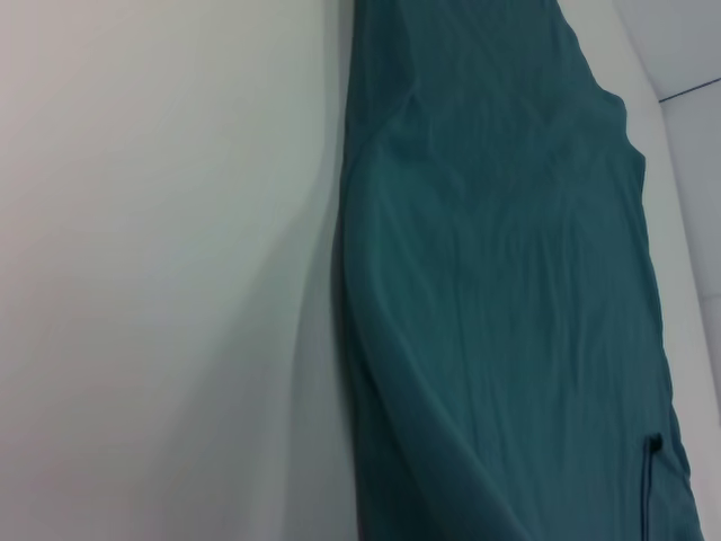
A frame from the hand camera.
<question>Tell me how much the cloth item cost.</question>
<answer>I can't tell what the cloth cost from this photo.</answer>
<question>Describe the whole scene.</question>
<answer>A dark teal piece of cloth, possibly a garment, runs from the top of the view down to the bottom right, with soft folds along it. It is next to a plain, pale surface that fills the left side. More pale surface shows at the right edge, with a thin dark line near the top right.</answer>
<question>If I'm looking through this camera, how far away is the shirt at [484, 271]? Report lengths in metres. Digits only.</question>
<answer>0.349</answer>
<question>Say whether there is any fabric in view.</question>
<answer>Yes, there is fabric.</answer>
